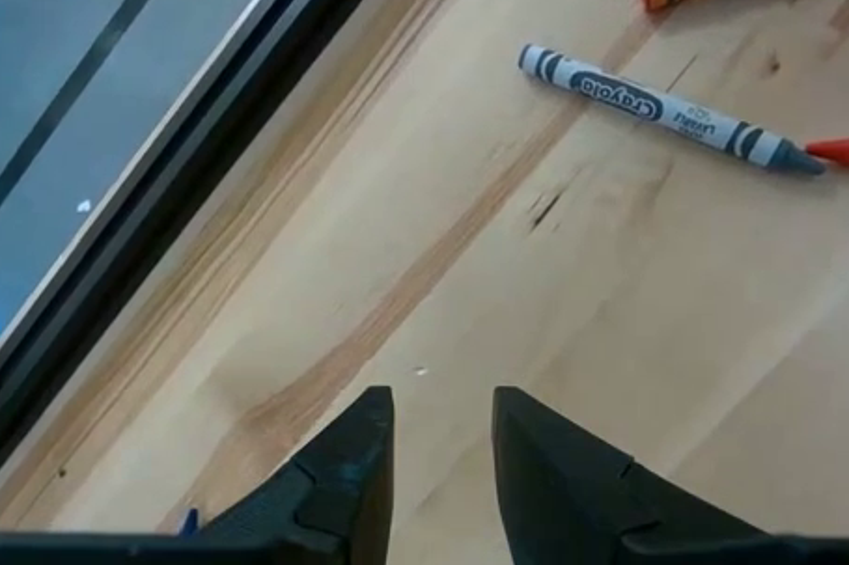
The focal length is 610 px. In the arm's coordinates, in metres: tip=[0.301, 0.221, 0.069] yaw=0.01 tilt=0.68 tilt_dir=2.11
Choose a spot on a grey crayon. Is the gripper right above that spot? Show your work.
Grey crayon: at (698, 122)
Going straight down, the gripper lands at: (529, 430)
Offset right in the image: about 0.054 m
Offset up in the image: about 0.084 m
Image right, in the arm's axes = (cos(yaw), sin(yaw)) = (cos(0.01), sin(0.01)) = (1.000, 0.010)
Image up, in the arm's axes = (-sin(yaw), cos(yaw)) = (-0.010, 1.000)
Move = offset right * image right + offset up * image up = 0.054 * (1.000, 0.010) + 0.084 * (-0.010, 1.000) = (0.053, 0.085) m
Target = tip + move = (0.301, 0.221) + (0.053, 0.085) = (0.354, 0.306) m
Length of the move = sqrt(0.053^2 + 0.085^2) = 0.100 m
Lined up (within 0.02 m)? 0.100 >= 0.02, so no
